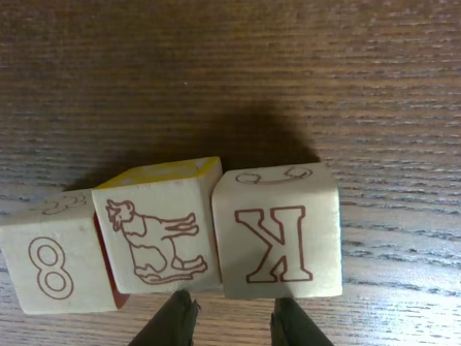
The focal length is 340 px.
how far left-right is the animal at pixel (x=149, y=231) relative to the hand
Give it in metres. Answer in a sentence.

To be in line with the animal at pixel (x=149, y=231), the fingertips should slide 0.020 metres left.

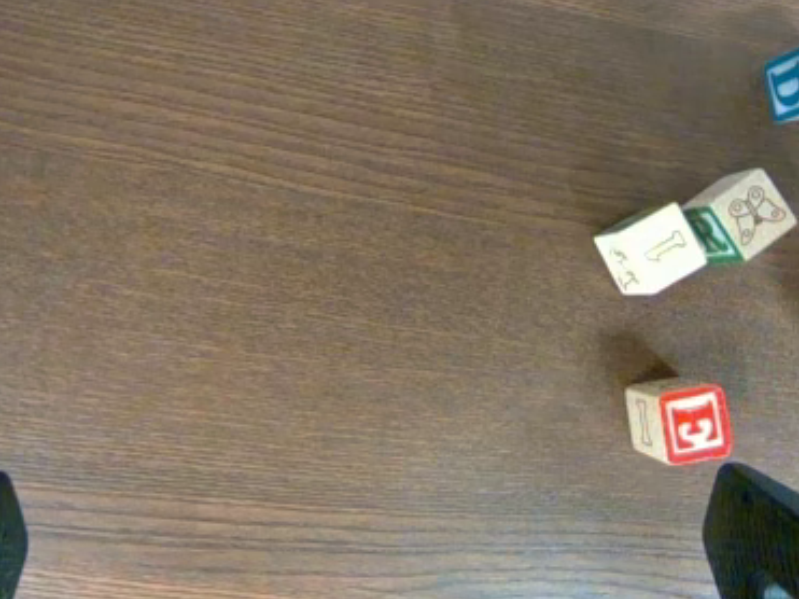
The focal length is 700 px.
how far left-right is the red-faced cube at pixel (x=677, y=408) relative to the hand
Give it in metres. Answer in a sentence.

To be in line with the red-faced cube at pixel (x=677, y=408), the fingertips should slide 0.130 metres right.

